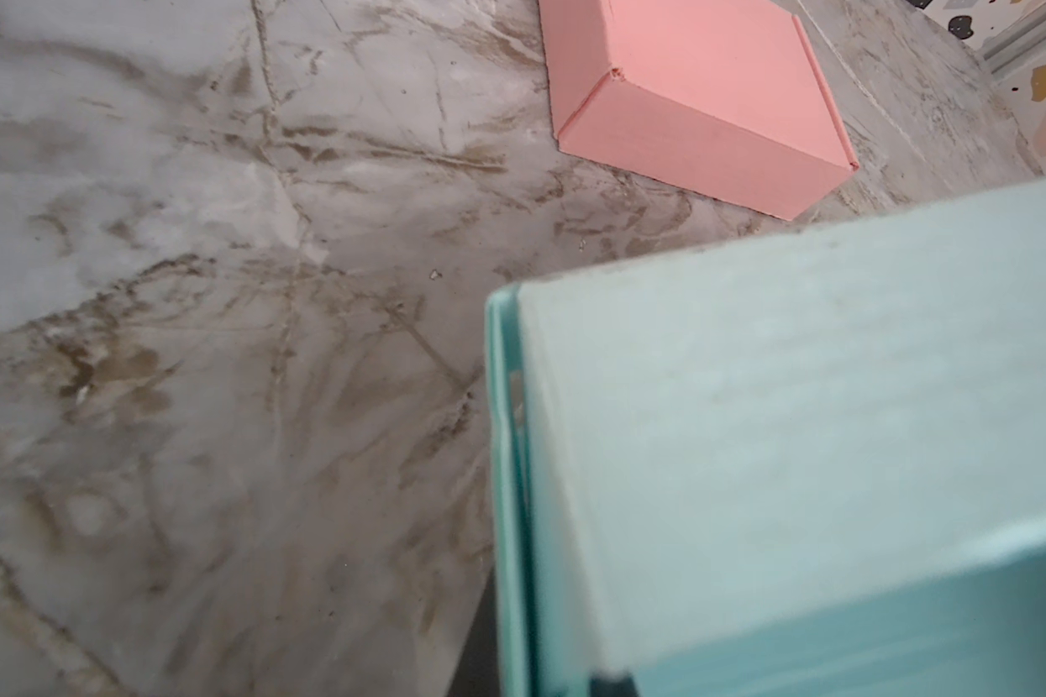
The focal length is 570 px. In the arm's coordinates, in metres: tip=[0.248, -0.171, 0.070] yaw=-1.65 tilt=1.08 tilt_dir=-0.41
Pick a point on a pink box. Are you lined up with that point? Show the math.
Pink box: pixel (692, 100)
Going straight down, the gripper lands at: (401, 603)
Gap right in the picture ~ 0.084 m
Gap up in the picture ~ 0.163 m
Picture right, in the arm's axes = (cos(yaw), sin(yaw)) = (cos(-1.65), sin(-1.65)) = (-0.079, -0.997)
Picture up, in the arm's axes = (-sin(yaw), cos(yaw)) = (0.997, -0.079)
Move = gap right * picture right + gap up * picture up = 0.084 * (-0.079, -0.997) + 0.163 * (0.997, -0.079) = (0.156, -0.097) m
Target = tip + move = (0.248, -0.171) + (0.156, -0.097) = (0.404, -0.268) m
Length of the move = sqrt(0.156**2 + (-0.097)**2) = 0.184 m
Lined up (within 0.02 m)? 0.184 >= 0.02, so no
